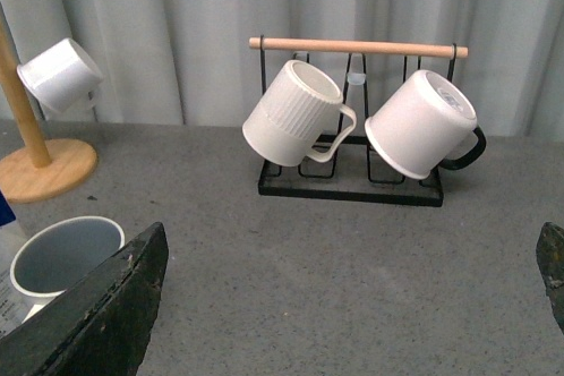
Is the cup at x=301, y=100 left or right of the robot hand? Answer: Left
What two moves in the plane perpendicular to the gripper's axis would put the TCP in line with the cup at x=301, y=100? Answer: 1.4 cm to the left, 13.7 cm down
